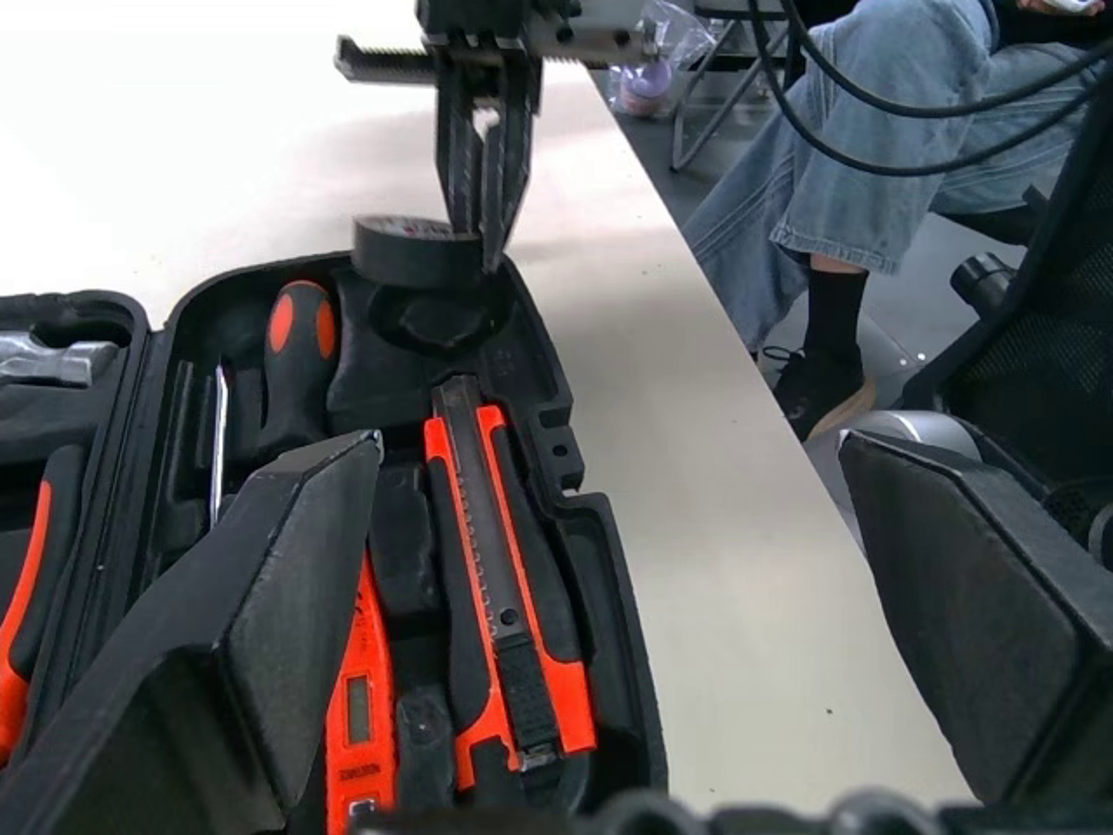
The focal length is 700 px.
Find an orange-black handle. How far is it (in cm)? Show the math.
Position in the image: (303, 348)
Endpoints: (265, 368), (335, 372)
Size in the image = √((335 − 265)² + (372 − 368)²) = 70 px
Physical size ≈ 2.5 cm
Distance from the camera = focal length × physical size / size in the image = 700 × 2.5 / 70 = 25.0 cm
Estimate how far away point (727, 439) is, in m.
0.258
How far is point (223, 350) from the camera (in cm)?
26.6
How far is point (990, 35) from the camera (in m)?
0.811
